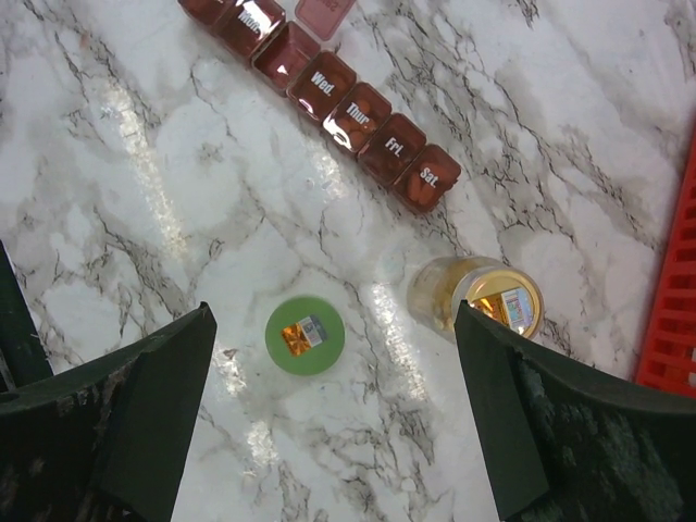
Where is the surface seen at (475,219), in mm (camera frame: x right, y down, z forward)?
(85, -30, 290)

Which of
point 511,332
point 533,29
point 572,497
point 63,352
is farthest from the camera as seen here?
point 533,29

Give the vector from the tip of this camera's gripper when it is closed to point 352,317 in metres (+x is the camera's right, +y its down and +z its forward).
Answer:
(0.007, 0.016, 0.134)

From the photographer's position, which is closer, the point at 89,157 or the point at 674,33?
the point at 89,157

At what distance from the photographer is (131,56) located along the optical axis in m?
0.271

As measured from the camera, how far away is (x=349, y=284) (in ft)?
0.929

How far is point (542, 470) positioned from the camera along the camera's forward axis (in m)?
0.083

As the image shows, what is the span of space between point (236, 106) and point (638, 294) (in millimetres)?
306

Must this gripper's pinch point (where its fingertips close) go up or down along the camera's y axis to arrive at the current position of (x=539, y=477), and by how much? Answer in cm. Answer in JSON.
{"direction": "down", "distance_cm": 2.3}

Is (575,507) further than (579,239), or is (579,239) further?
(579,239)

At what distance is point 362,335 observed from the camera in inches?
11.18

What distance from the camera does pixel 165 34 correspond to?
0.273 meters

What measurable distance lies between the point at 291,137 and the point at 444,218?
11.4cm

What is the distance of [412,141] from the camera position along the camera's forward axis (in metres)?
0.262

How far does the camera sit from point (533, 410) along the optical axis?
0.087m

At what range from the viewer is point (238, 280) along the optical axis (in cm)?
27.7

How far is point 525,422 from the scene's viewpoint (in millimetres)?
91

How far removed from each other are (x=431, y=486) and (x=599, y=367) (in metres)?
0.144

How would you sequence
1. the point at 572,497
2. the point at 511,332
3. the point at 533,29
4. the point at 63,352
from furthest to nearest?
the point at 533,29 > the point at 63,352 > the point at 511,332 > the point at 572,497

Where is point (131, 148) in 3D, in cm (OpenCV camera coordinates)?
(-14.1, -7.4, 27.1)

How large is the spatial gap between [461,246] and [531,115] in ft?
0.338

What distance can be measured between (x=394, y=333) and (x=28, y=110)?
0.897 ft

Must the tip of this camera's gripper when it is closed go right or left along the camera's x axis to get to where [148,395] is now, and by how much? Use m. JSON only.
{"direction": "left", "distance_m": 0.043}

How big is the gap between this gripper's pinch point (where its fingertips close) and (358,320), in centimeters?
13.6

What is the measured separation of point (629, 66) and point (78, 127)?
37.5 centimetres

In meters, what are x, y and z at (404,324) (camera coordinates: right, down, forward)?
(0.036, 0.041, 0.286)

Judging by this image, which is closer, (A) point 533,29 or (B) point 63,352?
(B) point 63,352
